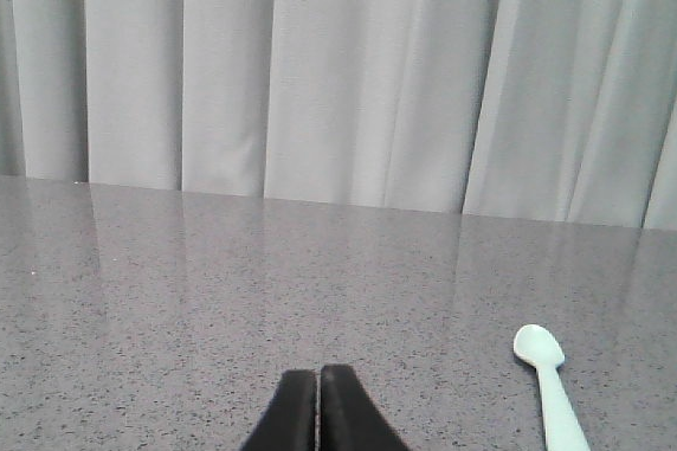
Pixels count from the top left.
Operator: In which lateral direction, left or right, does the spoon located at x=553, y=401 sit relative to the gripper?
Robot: right
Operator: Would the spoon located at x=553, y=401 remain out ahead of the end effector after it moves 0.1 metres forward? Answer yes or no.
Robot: yes
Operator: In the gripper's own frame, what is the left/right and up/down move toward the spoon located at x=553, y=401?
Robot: 0.144 metres to the right / 0.132 metres down
